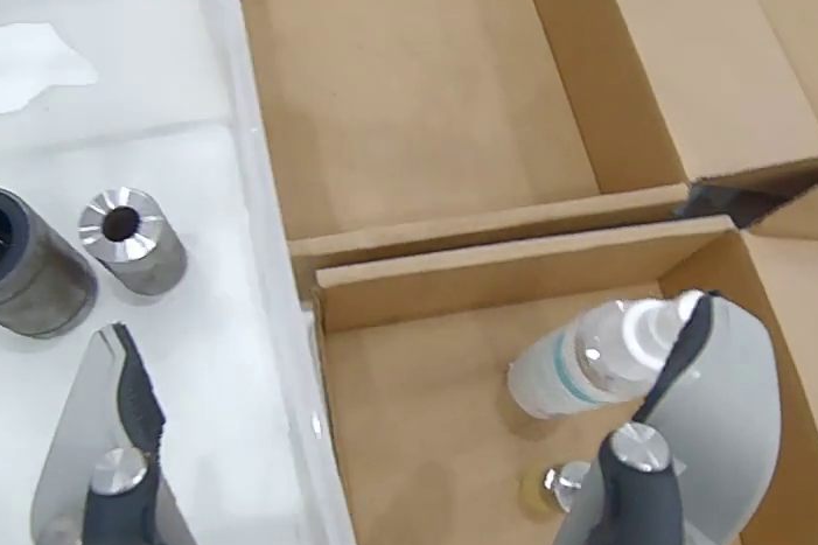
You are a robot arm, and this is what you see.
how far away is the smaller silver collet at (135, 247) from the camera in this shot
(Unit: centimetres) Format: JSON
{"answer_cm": 25.5}
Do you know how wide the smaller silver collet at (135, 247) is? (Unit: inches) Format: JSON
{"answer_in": 1.4}
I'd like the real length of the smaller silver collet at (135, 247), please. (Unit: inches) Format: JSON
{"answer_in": 2.2}
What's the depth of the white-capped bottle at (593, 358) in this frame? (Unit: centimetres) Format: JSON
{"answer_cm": 21.5}
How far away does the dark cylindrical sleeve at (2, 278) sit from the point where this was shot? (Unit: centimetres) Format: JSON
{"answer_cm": 22.4}
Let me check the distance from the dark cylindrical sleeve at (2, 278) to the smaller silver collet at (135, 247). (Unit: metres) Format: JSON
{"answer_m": 0.053}
